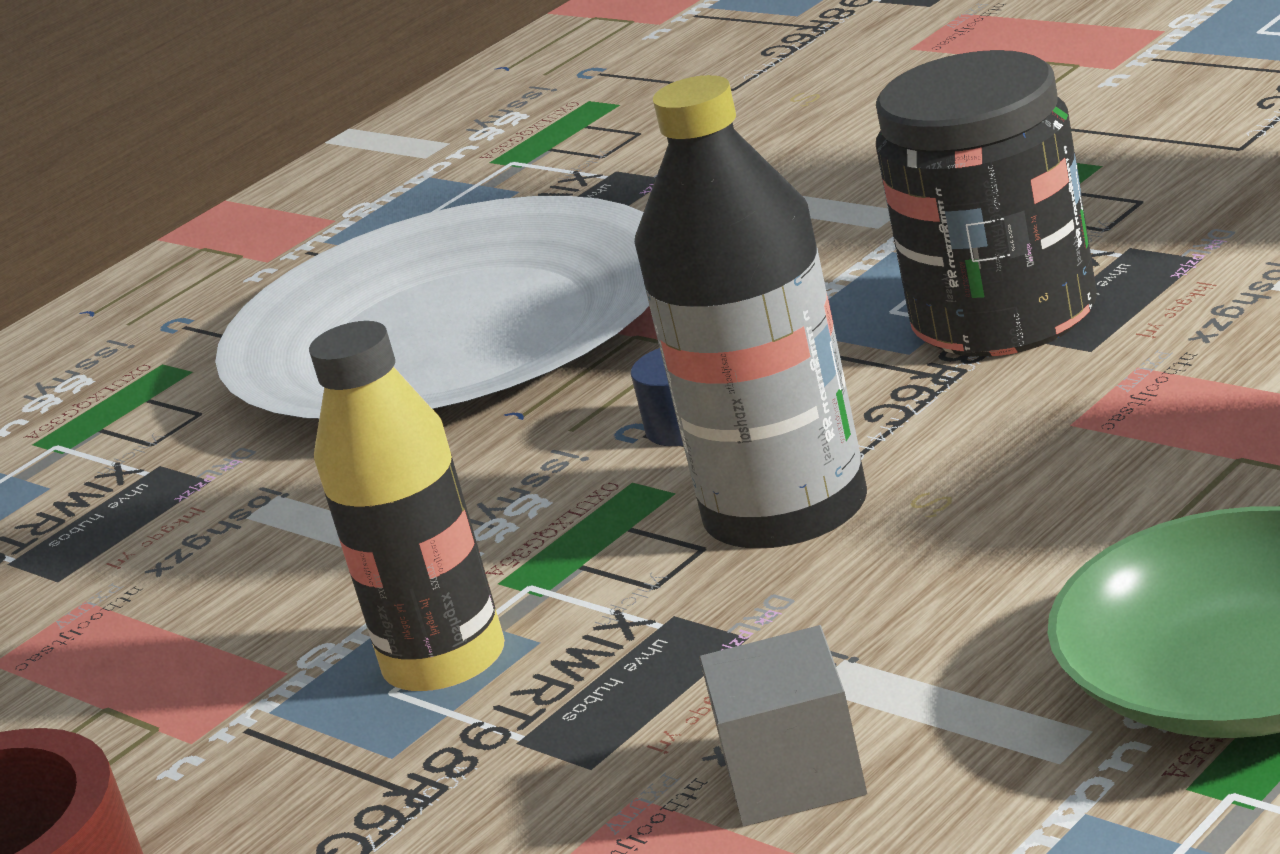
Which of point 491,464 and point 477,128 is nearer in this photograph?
point 491,464

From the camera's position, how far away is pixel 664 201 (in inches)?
41.64

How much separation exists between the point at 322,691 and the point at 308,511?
6.04 inches

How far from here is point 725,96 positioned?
1044 mm

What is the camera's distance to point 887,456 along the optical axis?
1152mm

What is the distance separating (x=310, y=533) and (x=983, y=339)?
30.6 cm

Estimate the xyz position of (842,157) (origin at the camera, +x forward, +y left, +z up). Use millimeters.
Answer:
(1439, -106, 141)

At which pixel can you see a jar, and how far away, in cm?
(985, 203), 116.7 cm

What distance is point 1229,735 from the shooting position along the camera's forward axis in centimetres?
90.4

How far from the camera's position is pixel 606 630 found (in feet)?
3.542

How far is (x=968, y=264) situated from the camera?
118.2 centimetres

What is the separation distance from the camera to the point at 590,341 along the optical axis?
1272mm

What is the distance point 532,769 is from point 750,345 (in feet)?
0.611

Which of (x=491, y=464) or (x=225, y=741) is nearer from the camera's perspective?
(x=225, y=741)

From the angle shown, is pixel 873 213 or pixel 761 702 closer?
pixel 761 702

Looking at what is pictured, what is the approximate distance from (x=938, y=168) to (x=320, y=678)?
33.6cm

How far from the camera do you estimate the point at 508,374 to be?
1.282m

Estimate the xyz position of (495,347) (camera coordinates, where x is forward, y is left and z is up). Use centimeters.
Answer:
(131.9, 6.9, 3.8)
